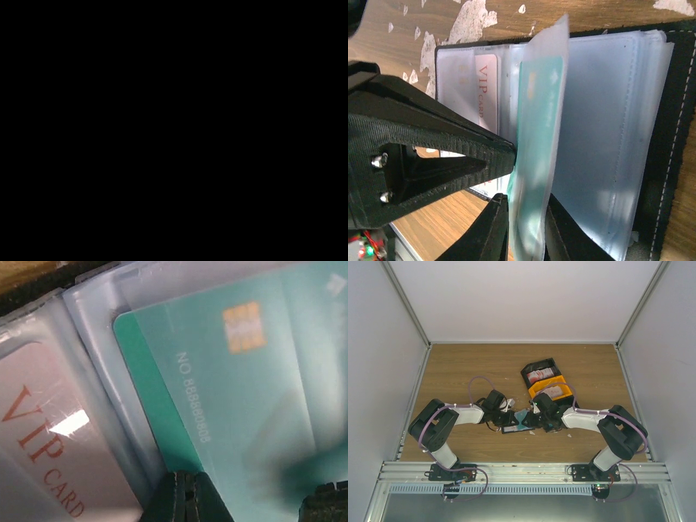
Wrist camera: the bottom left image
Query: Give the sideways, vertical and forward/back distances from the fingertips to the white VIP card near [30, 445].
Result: Left by 2.9 cm / up by 3.3 cm / back by 2.2 cm
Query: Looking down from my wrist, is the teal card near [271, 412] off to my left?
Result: No
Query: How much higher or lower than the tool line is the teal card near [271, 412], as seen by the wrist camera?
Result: Up by 2.5 cm
